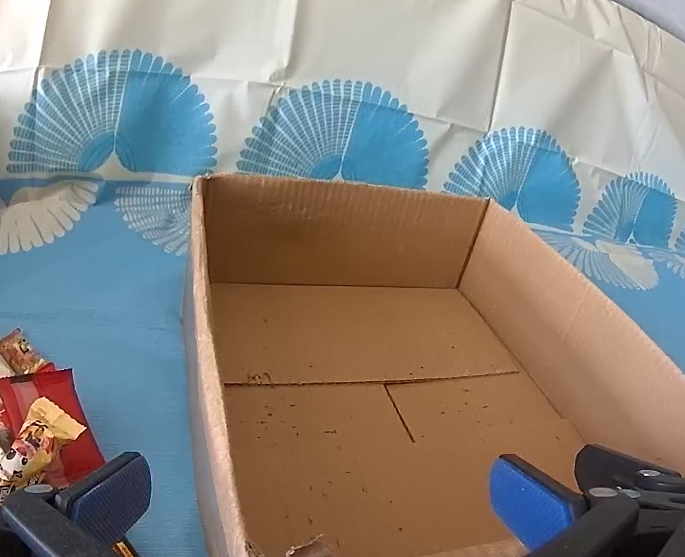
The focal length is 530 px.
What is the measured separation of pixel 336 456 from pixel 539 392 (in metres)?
0.193

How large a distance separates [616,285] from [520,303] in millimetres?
362

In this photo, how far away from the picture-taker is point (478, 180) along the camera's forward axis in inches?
30.05

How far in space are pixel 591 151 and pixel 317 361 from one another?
2.205 ft

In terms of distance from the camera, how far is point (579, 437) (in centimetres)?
36.2

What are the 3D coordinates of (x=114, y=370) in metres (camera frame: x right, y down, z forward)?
(-0.175, 0.068, 0.372)

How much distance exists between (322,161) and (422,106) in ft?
0.537

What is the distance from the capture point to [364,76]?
661 millimetres

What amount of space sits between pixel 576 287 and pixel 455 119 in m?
0.410

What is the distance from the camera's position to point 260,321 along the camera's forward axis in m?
0.421

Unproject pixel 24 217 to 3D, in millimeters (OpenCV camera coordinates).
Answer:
(-363, -79, 523)

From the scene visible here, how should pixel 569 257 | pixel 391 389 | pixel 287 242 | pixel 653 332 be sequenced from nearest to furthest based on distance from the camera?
pixel 391 389, pixel 287 242, pixel 653 332, pixel 569 257

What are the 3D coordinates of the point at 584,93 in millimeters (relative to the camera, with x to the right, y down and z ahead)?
(400, -314, 768)

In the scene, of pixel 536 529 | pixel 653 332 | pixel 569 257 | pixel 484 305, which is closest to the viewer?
pixel 536 529

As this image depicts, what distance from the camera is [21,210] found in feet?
1.728

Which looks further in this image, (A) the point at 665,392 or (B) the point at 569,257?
(B) the point at 569,257

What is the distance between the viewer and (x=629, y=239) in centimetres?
89.9

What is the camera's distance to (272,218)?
43.5 cm

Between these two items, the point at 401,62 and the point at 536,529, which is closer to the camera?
the point at 536,529

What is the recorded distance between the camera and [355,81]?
66.0cm

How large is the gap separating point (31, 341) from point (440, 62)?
61.3 cm

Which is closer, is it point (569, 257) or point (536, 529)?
point (536, 529)

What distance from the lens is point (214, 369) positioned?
0.214 metres
